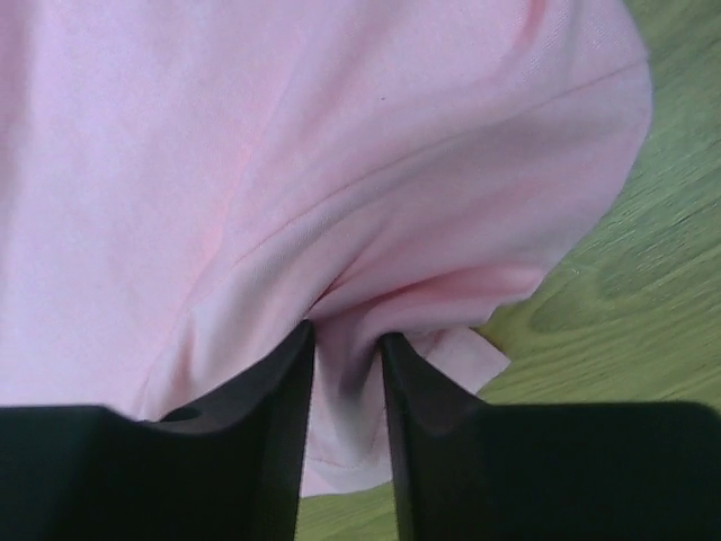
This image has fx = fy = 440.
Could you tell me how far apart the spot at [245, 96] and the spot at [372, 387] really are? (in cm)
Best guess: 11 cm.
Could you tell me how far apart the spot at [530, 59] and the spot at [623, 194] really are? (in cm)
Best guess: 5 cm.
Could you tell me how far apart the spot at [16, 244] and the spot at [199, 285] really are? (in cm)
Best guess: 8 cm.
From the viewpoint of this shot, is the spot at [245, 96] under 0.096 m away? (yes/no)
no
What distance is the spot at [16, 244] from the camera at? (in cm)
About 17 cm from the camera.
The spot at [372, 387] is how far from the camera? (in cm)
16 cm.
